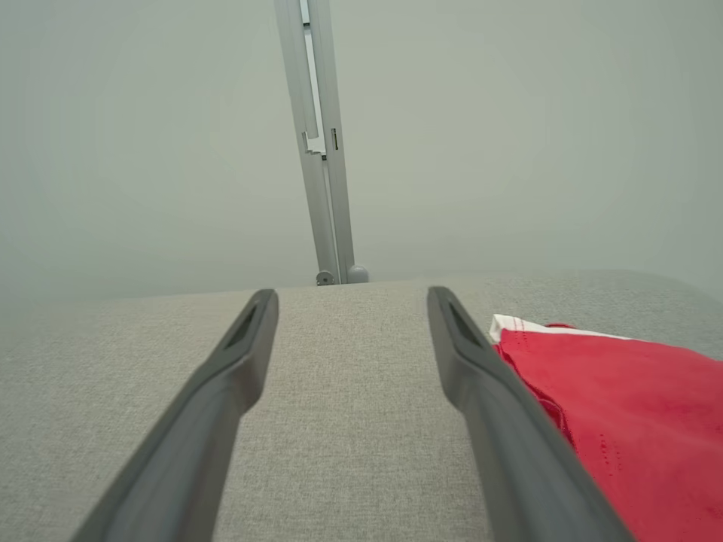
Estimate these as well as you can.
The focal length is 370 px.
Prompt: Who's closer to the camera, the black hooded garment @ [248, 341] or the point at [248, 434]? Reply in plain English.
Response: I don't see the black hooded garment anywhere in the frame.

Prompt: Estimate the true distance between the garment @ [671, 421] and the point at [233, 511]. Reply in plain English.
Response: The Euclidean distance from the garment @ [671, 421] to the point at [233, 511] measures 22.9cm.

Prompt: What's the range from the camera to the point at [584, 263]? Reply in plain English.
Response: The depth at the point at [584, 263] is 71.8cm.

